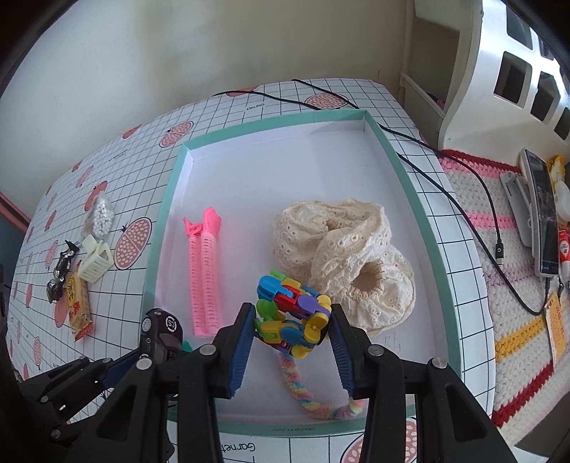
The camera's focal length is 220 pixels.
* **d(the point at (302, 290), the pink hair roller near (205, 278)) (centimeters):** 8.3
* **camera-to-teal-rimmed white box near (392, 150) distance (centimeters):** 17.5
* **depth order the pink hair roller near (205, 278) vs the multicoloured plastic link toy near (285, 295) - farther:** pink hair roller
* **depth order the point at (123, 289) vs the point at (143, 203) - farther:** point at (143, 203)
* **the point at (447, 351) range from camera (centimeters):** 10.5
